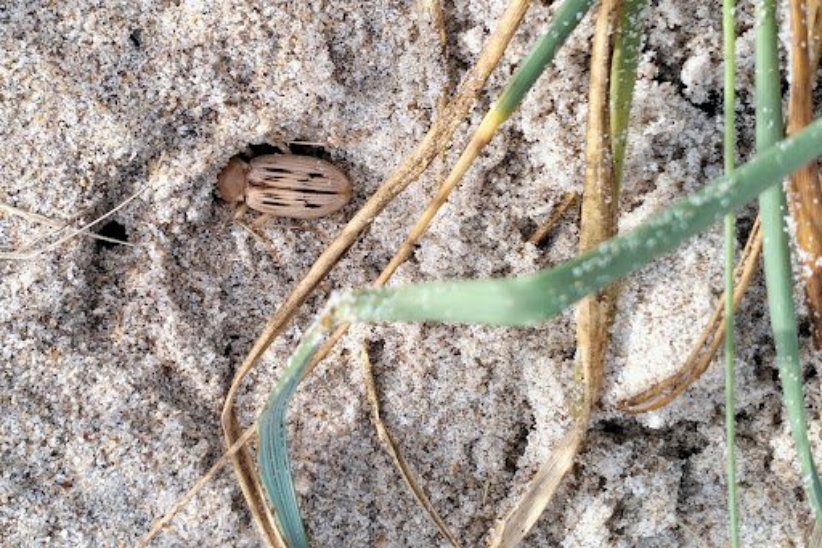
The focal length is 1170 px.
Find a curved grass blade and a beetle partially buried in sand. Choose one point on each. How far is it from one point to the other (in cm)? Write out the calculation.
Curved grass blade: at (278, 437), depth ≈ 13.4 cm
Beetle partially buried in sand: at (284, 187), depth ≈ 15.2 cm
Gap across the image ≈ 3.0 cm
Depth gap = 15.2 − 13.4 = 1.8 cm
Straight-line distance = √(gap across the image² + depth gap²) = √(3.0² + 1.8²) = 3.5 cm
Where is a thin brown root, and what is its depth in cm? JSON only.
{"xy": [398, 455], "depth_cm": 14.7}
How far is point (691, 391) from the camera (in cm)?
14.4
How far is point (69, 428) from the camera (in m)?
0.145
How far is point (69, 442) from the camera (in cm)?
14.5
